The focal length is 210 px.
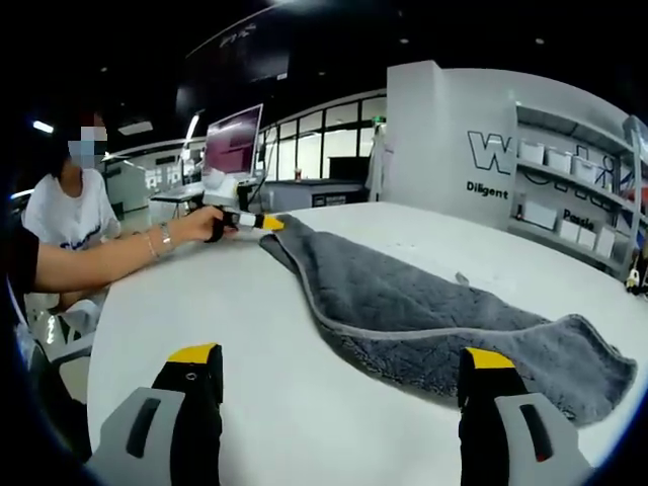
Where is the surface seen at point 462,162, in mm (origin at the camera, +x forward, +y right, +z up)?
(2043, 1496, 1064)

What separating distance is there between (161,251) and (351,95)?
4176mm

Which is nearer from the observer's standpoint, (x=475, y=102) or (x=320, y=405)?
(x=320, y=405)

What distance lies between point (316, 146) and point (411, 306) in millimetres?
4863

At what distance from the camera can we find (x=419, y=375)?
5.57 inches

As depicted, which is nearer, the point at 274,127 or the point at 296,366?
the point at 296,366

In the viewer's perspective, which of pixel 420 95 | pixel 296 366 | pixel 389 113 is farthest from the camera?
pixel 389 113

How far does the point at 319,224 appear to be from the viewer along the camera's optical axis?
627mm

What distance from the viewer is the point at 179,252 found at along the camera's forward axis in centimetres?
38.8

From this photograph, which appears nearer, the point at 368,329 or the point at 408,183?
the point at 368,329

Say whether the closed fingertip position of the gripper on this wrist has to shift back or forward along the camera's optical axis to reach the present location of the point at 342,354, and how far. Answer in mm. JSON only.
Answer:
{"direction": "forward", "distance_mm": 54}

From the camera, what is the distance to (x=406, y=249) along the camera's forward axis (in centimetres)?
45.2

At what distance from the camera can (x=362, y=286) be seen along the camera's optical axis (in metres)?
0.276

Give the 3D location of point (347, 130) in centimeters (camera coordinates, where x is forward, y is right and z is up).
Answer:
(368.0, 24.5, 238.7)

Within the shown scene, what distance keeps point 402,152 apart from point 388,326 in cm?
272.5

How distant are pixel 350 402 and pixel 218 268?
0.303m

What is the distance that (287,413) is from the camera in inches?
4.74

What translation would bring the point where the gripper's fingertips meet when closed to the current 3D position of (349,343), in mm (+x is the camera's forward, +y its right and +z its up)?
(53, 2, -27)

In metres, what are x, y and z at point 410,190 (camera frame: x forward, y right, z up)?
(2.524, 0.956, 0.785)

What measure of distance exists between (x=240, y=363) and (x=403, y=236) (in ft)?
1.606

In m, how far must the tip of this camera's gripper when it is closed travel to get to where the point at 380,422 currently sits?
0.070

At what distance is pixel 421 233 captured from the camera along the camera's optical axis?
58.7 centimetres

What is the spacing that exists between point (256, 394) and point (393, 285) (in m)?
0.223

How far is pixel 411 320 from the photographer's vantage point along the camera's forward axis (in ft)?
0.651

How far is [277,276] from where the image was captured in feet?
1.040

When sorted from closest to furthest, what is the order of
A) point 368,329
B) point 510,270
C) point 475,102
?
point 368,329 < point 510,270 < point 475,102

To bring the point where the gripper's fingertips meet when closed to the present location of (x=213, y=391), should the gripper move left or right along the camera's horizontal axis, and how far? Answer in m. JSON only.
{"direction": "left", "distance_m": 0.066}
